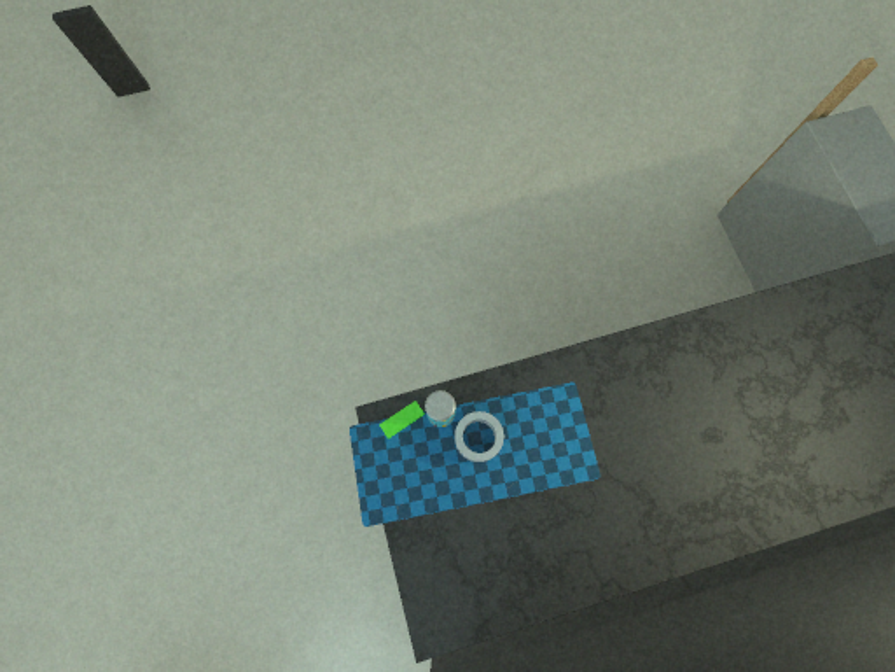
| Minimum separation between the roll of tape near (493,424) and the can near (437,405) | 17 mm |
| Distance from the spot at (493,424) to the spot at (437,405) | 149 mm |
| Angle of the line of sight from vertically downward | 17° |
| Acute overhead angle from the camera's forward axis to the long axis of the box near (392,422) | 57° |
